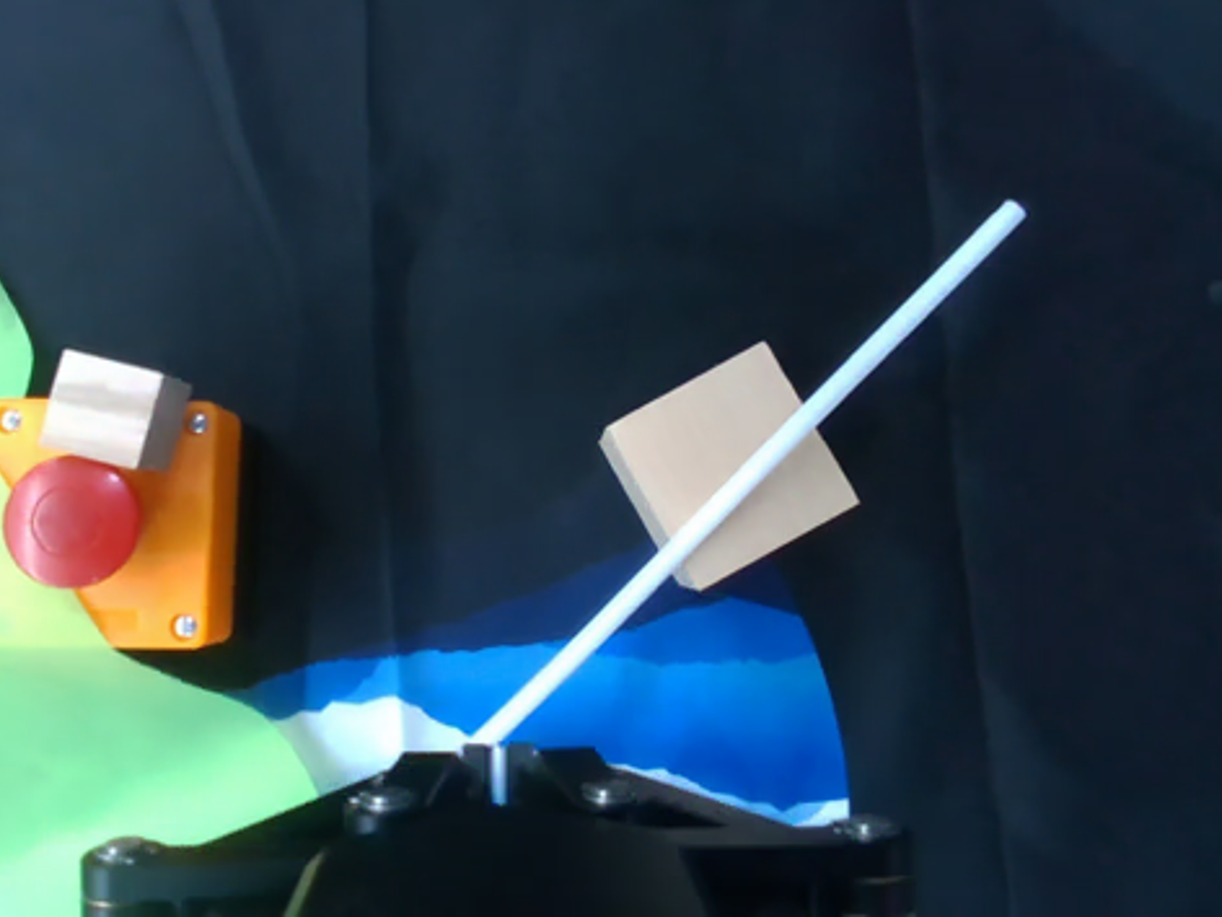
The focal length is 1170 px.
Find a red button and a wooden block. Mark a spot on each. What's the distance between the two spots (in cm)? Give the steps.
Red button: at (73, 506), depth ≈ 34.5 cm
Wooden block: at (117, 402), depth ≈ 34.1 cm
Offset across the image ≈ 3.4 cm
Depth offset = 34.5 - 34.1 = 0.4 cm
Straight-line distance = √(offset across the image² + depth offset²) = √(3.4² + 0.4²) = 3.4 cm
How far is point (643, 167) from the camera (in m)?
0.441
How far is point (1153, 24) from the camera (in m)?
0.443
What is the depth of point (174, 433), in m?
0.362
